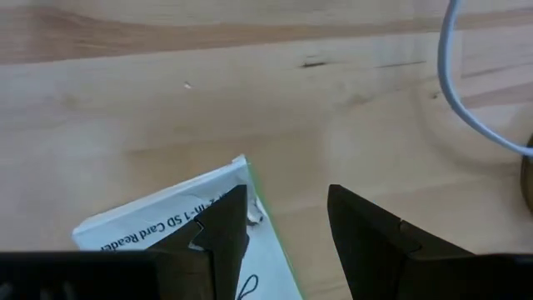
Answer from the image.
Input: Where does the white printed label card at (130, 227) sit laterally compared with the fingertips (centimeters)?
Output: About 7.3 centimeters left.
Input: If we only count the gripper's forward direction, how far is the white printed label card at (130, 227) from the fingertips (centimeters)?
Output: That'd be 0.6 centimeters.
